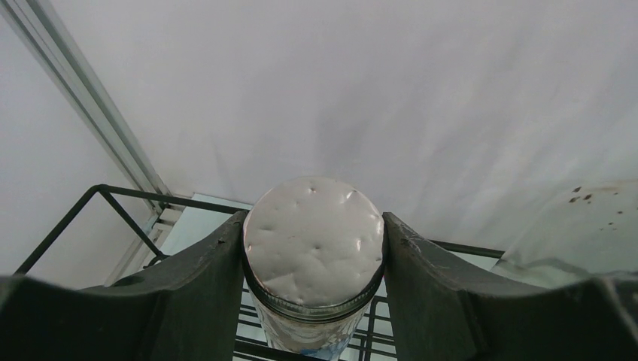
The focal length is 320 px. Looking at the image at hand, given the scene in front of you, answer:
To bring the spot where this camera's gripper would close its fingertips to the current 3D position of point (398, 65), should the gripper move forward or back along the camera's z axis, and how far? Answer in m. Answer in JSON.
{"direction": "forward", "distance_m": 0.135}

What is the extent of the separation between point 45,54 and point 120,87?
7.3 cm

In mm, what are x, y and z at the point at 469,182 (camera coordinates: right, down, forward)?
(171, 2, 371)

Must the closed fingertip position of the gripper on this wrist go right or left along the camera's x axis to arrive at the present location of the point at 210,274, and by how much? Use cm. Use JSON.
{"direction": "left", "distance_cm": 3.1}

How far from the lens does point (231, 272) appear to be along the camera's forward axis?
117 mm

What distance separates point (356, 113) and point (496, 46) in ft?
0.444

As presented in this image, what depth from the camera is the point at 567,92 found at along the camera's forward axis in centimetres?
26.6

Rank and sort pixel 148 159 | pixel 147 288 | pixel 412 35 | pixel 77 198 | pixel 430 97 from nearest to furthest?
pixel 147 288 → pixel 412 35 → pixel 430 97 → pixel 77 198 → pixel 148 159

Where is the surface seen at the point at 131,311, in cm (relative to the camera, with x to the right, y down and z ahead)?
(-3.4, 2.3, 5.7)

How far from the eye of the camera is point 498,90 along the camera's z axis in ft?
0.916

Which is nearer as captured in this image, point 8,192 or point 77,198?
point 8,192

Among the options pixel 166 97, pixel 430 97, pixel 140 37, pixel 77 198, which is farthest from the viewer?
pixel 77 198

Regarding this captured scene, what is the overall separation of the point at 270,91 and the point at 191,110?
0.379ft

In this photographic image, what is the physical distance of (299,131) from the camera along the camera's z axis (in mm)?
373

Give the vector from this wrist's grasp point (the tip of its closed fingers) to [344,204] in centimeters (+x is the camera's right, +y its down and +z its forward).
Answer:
(1.1, -0.9, -1.8)

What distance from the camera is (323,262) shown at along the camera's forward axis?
0.117 meters

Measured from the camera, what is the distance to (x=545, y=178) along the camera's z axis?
0.339 meters

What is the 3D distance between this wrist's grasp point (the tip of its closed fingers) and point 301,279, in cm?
3.9

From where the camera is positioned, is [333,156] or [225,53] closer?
[225,53]

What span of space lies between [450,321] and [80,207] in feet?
0.818

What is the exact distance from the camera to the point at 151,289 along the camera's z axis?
2.70 inches

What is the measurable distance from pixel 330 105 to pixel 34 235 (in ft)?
1.216

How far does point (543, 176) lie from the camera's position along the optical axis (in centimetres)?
33.8

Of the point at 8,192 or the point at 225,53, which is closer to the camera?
the point at 225,53

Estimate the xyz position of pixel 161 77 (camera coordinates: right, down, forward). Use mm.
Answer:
(-180, -116, 363)

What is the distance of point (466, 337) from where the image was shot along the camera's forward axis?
0.065 metres

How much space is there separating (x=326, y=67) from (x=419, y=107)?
9.7cm
